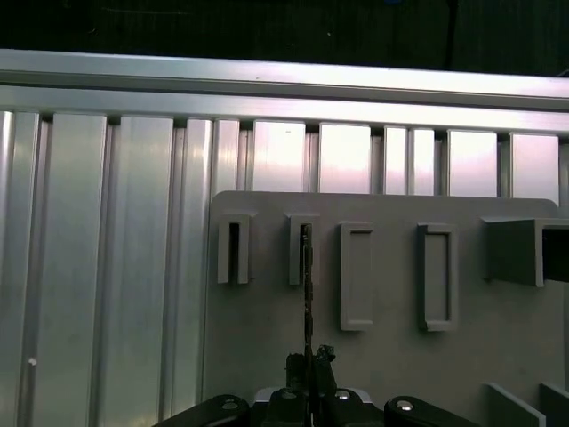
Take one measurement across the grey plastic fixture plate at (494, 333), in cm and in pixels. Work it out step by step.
Physical span ≈ 20.9 cm
Edge pixels: (206, 301), (562, 312)
Span in pixels = √((562 − 206)² + (312 − 301)²) = 356 px
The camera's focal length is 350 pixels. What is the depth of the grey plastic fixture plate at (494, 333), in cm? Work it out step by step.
Distance = focal length × physical span / span in pixels = 350 × 20.9 / 356 = 20.5 cm
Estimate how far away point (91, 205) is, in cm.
20.2
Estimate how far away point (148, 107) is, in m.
0.20
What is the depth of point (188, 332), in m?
0.20
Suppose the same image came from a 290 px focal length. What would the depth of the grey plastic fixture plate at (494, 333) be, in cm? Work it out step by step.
Distance = focal length × physical span / span in pixels = 290 × 20.9 / 356 = 17.0 cm
